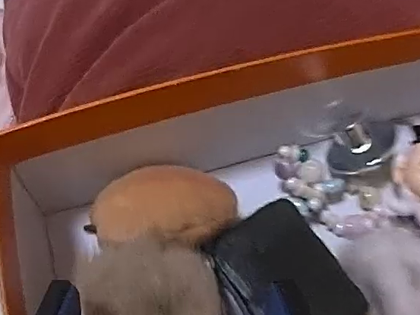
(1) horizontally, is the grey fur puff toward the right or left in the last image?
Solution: Right.
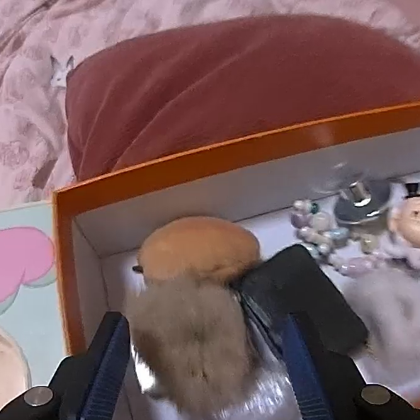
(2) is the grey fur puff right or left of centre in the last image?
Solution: Right.
